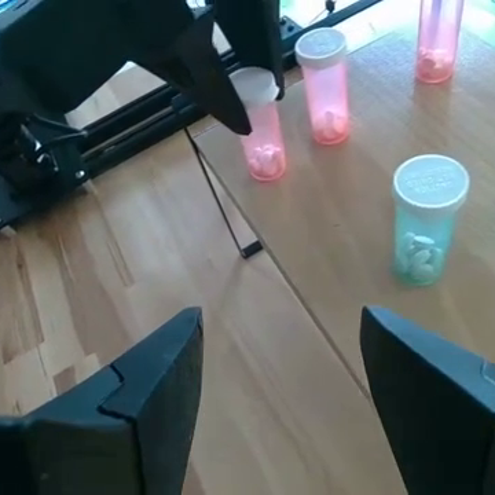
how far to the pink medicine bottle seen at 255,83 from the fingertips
15.9 cm.
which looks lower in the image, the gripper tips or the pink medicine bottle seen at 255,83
The gripper tips.
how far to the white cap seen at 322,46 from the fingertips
17.3 cm.
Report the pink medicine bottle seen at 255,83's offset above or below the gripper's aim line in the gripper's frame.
5.4 cm up.
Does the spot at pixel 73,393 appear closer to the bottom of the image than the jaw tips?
Yes.
